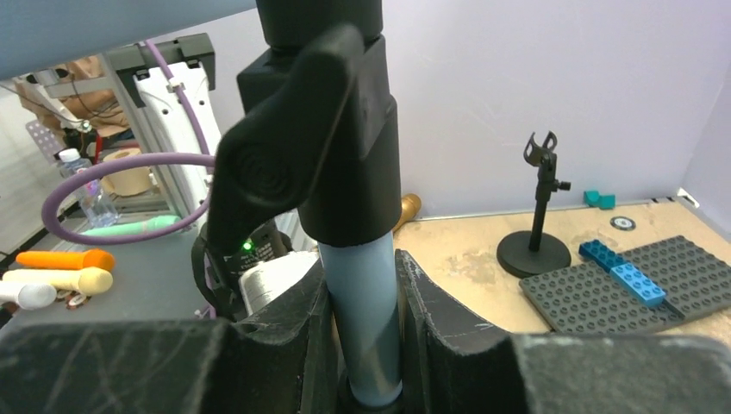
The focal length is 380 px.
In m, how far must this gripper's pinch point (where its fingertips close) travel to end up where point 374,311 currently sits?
0.041

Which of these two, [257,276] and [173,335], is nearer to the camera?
[173,335]

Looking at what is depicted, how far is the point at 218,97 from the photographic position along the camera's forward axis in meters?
0.675

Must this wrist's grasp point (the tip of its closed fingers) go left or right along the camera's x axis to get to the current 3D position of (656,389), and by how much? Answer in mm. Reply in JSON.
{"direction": "right", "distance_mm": 26}

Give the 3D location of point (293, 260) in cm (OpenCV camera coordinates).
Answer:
(-4.8, 3.0, 22.8)

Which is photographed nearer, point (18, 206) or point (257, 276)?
point (257, 276)

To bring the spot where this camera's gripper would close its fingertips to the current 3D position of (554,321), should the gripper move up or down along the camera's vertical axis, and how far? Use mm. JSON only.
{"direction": "down", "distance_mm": 118}

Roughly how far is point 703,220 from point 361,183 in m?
0.845

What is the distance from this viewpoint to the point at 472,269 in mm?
619

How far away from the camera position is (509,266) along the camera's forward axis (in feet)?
1.965

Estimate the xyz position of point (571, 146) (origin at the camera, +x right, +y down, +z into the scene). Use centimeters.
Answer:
(38.1, -12.6, 71.4)

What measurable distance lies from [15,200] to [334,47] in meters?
3.019

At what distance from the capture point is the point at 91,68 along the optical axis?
90.3 cm

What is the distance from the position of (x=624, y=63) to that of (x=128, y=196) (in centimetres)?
120.4

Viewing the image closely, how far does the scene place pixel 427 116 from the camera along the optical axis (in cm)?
69.5

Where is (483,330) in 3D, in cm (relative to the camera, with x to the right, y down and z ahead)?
(2.3, 2.5, 7.7)

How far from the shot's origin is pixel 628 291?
515mm

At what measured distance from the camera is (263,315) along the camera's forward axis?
86 millimetres

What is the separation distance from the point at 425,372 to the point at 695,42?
0.811 m

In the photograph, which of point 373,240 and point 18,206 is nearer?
point 373,240

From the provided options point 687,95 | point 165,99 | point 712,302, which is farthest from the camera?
point 687,95

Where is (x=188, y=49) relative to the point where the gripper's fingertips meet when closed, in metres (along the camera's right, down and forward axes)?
(-0.177, -0.184, 0.213)

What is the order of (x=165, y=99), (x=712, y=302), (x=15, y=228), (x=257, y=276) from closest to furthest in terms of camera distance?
(x=257, y=276) → (x=165, y=99) → (x=712, y=302) → (x=15, y=228)

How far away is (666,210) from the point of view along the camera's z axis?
26.98 inches

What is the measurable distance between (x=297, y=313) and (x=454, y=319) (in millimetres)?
36

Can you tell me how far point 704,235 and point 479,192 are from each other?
1.241 ft

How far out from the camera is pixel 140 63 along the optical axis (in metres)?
0.346
